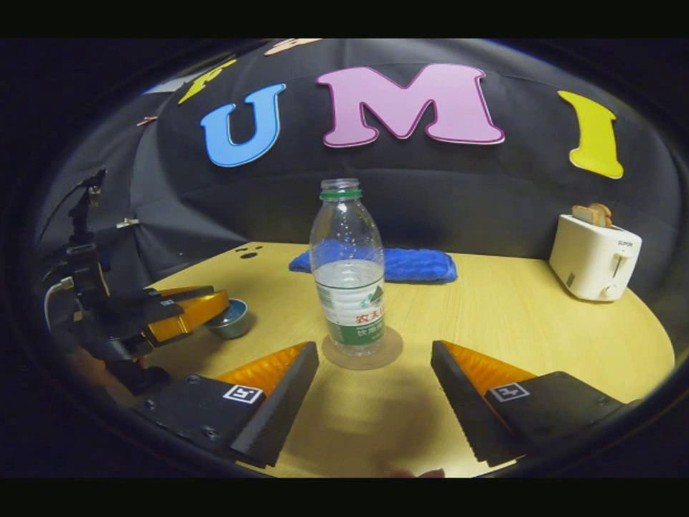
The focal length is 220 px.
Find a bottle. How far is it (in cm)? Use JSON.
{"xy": [345, 243], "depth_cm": 16.5}
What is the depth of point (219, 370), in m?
0.183
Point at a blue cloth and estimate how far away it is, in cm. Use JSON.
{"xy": [425, 266], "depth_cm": 39.9}
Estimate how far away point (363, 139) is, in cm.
38.6
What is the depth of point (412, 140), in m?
0.369
